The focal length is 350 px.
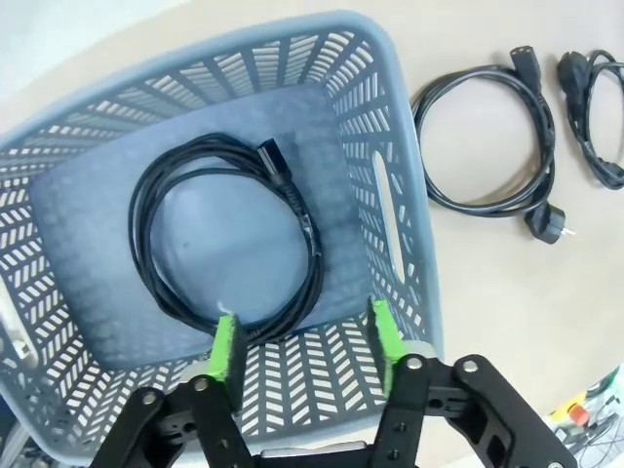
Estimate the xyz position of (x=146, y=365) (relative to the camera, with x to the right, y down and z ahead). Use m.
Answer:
(-0.163, 0.123, 0.304)

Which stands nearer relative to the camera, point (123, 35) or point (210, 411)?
point (210, 411)

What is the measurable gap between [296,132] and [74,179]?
19.6 centimetres

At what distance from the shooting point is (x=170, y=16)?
23.1cm

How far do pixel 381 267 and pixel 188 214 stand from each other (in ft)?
0.52

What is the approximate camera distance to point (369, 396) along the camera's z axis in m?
0.21

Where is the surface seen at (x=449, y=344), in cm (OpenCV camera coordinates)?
(14.1, 10.9, 33.9)

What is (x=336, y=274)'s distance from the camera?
30.0cm

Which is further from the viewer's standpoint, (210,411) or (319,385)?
(319,385)

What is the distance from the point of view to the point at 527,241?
319 mm

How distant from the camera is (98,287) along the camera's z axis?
0.920 ft

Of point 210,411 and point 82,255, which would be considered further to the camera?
point 82,255

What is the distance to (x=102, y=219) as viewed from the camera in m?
0.27

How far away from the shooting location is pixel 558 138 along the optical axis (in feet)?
0.96

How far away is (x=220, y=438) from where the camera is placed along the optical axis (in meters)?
0.08

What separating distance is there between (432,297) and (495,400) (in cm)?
9.8

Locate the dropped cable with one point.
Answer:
(284, 170)

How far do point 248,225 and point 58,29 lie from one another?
0.858 ft
